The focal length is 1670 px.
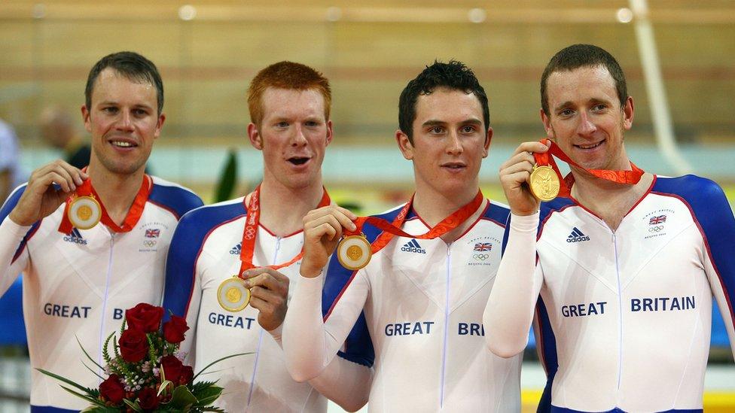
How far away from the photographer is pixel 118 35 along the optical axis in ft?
51.4

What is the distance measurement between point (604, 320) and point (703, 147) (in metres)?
12.5

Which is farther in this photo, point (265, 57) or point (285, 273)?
point (265, 57)

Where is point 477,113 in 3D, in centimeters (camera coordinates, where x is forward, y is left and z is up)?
(563, -37, 31)

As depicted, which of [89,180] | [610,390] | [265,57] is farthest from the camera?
[265,57]

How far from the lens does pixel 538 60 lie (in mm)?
16359

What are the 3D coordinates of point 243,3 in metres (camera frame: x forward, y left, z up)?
(19.45, 1.44, 2.37)

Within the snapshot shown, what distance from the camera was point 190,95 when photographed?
16.1 meters

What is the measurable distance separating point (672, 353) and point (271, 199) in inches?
74.5

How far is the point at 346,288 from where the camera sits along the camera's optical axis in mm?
5699

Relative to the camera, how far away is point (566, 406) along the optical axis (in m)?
5.27

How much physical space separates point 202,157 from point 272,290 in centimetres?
1046

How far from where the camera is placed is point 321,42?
15.6 m

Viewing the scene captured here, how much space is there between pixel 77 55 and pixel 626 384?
35.6ft

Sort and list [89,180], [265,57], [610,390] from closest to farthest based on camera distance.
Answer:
[610,390], [89,180], [265,57]

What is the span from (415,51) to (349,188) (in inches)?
66.2

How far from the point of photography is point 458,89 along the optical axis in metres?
5.67

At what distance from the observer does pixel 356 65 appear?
16047 millimetres

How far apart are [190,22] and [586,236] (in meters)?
10.7

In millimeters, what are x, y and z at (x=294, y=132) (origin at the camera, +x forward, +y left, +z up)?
(6145, 268, 275)

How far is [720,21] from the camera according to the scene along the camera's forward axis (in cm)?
1672

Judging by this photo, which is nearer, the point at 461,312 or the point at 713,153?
the point at 461,312

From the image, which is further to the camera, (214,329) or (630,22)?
(630,22)
